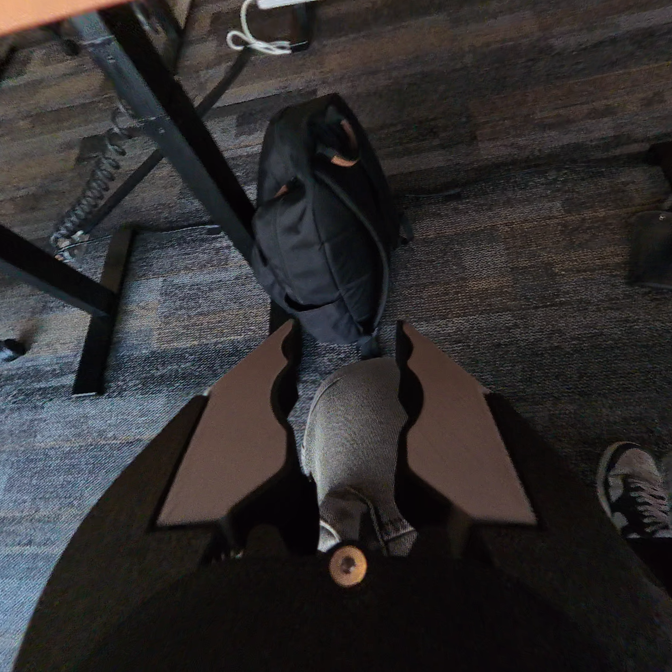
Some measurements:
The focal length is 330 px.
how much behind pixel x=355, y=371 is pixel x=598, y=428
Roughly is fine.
Approximately 37 cm.
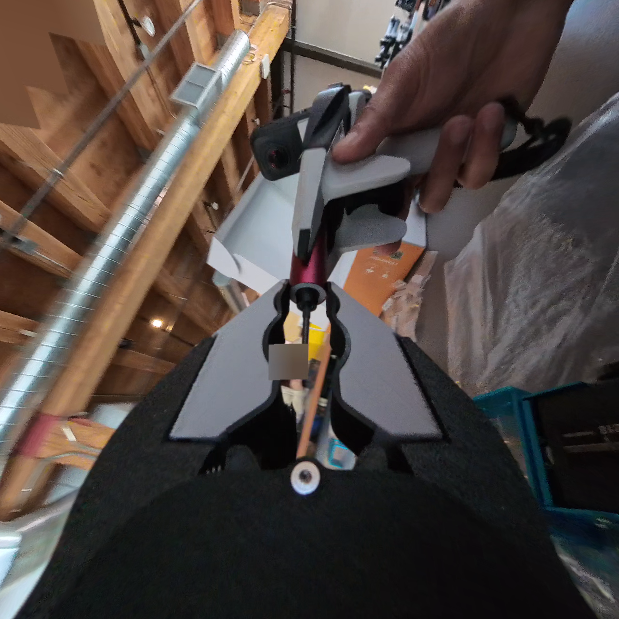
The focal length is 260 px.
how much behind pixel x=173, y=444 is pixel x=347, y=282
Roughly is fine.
Approximately 38 cm.
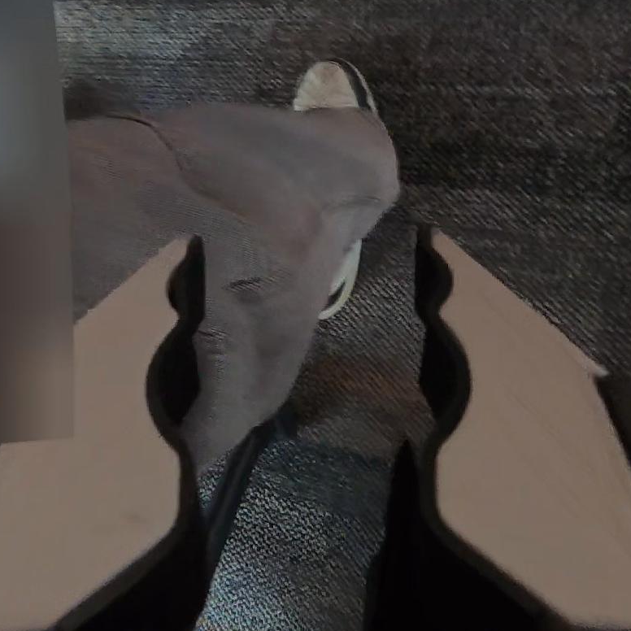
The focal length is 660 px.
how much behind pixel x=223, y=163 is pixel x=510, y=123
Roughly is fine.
Approximately 29 cm.
